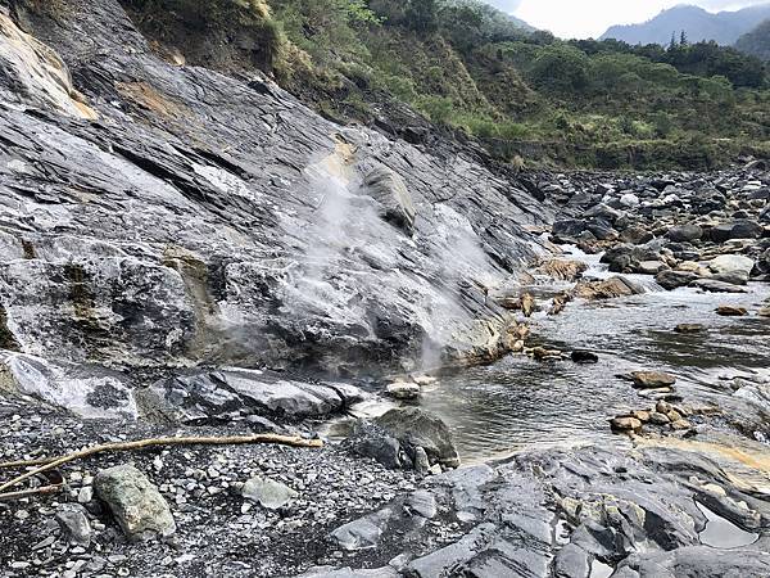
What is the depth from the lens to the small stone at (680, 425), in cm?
878.1
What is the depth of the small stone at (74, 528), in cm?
492.2
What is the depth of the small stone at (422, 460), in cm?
687.5
